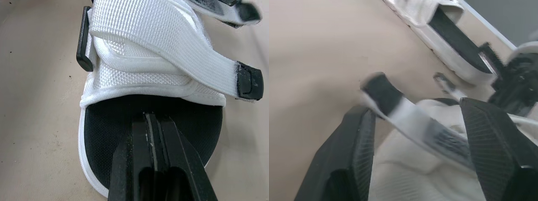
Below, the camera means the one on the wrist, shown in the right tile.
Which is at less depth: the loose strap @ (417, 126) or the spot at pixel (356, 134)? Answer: the spot at pixel (356, 134)
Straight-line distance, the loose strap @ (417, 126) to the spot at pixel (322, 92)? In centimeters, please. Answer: 9.1 centimeters
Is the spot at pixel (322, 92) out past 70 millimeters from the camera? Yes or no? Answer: yes
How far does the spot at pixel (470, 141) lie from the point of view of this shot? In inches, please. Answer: 3.5 inches
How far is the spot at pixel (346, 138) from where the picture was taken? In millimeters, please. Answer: 69 millimeters
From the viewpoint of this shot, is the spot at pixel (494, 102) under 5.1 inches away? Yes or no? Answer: no
